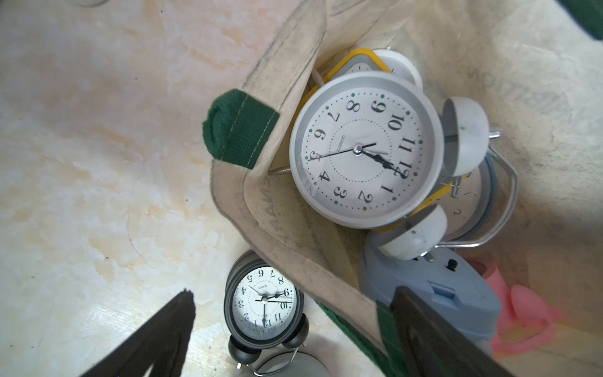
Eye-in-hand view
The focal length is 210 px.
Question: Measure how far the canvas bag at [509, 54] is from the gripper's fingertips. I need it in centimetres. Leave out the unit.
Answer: 22.9

